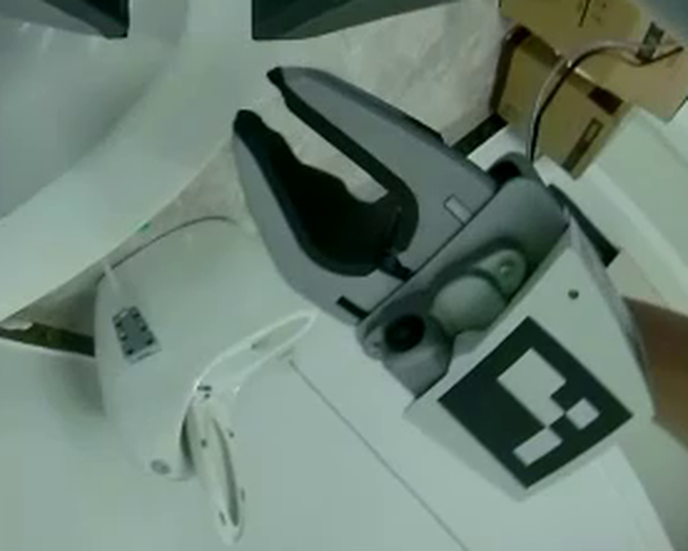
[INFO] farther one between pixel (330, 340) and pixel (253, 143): Pixel (330, 340).
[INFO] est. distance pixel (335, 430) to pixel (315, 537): 0.5 m.
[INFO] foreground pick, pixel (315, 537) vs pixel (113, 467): Pixel (113, 467).
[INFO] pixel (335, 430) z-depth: 1.6 m.
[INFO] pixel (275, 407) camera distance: 1.7 m.
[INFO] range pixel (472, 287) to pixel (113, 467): 1.2 m.
